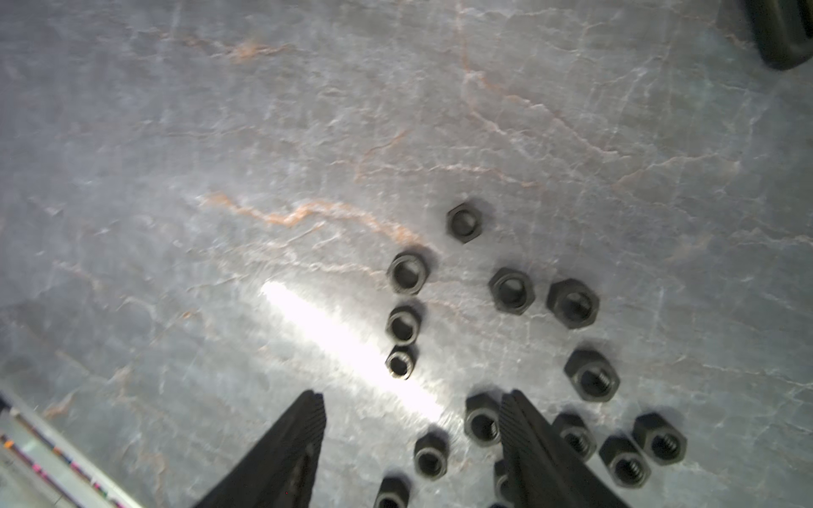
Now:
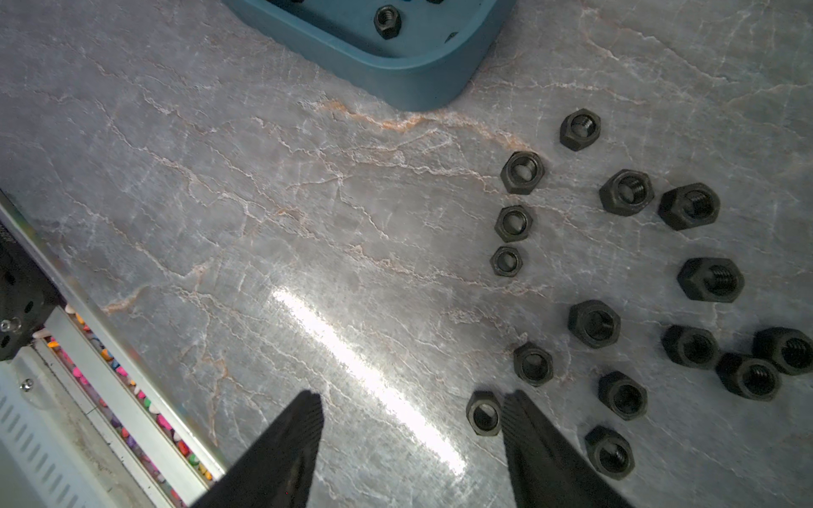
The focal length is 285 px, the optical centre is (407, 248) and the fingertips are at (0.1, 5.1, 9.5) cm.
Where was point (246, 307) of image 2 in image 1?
[171, 408]
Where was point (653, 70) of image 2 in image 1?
[541, 145]
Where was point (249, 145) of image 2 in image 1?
[143, 246]
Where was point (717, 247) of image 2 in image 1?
[604, 336]
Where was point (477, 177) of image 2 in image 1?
[368, 272]
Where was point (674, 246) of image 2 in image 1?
[562, 337]
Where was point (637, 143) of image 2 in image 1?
[525, 230]
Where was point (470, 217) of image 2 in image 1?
[365, 315]
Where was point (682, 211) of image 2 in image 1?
[562, 314]
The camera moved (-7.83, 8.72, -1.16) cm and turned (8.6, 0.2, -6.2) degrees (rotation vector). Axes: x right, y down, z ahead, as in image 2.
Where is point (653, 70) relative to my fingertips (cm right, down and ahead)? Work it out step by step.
Match in image 1: (541, 145)
Lens distortion: small
Without the rotation = (541, 145) rotated by (-8.6, -0.2, 6.2) degrees = (542, 205)
Parallax in y = 205 − 70 = 135 px
Pixels from centre = 205 − 248 = -43 px
Depth = (focal length × move down − pixels from centre × move ahead) ÷ parallax = (285 × 8.72 − (-43) × (-1.16)) ÷ 135 = (2485.2 − 49.88) ÷ 135 = 2435.32 ÷ 135 = 18.0 cm
Right of the camera ≈ 15.6 cm
Down from the camera ≈ -10.5 cm
From the fingertips = (right, down, depth) − fingertips = (15.6, -10.5, 18.0) − (0.1, 5.1, 9.5) = (15.5, -15.6, 8.5) cm
If I closed now, would that point be between the fingertips? no
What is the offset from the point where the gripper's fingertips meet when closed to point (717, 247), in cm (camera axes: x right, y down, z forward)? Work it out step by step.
Match in image 1: (604, 336)
Lens distortion: small
Without the rotation = (604, 336) rotated by (-8.6, -0.2, 6.2) degrees = (602, 408)
Parallax in y = 408 − 247 = 161 px
Pixels from centre = 408 − 248 = 160 px
Depth = (focal length × move down − pixels from centre × move ahead) ÷ parallax = (285 × 8.72 − 160 × (-1.16)) ÷ 161 = (2485.2 − (-185.6)) ÷ 161 = 2670.8 ÷ 161 = 16.6 cm
Right of the camera = (x − centre x) × depth ÷ focal length = (717 − 407) × 16.6 ÷ 285 = 18.1 cm
Down from the camera = (y − centre y) × depth ÷ focal length = (247 − 248) × 16.6 ÷ 285 = -0.1 cm
From the fingertips = (right, down, depth) − fingertips = (18.1, -0.1, 16.6) − (0.1, 5.1, 9.5) = (18.0, -5.2, 7.1) cm
If I closed now, would that point be between the fingertips? no
